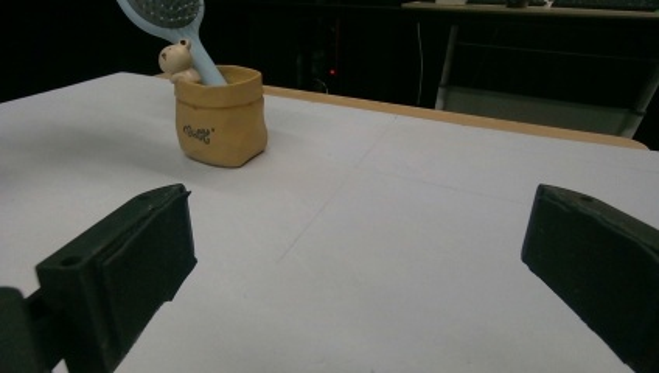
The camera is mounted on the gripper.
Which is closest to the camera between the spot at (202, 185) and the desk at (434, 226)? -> desk at (434, 226)
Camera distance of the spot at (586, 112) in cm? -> 140.5
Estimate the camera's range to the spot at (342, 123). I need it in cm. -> 40.3
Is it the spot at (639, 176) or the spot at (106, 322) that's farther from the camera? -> spot at (639, 176)
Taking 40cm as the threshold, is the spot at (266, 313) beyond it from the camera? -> No
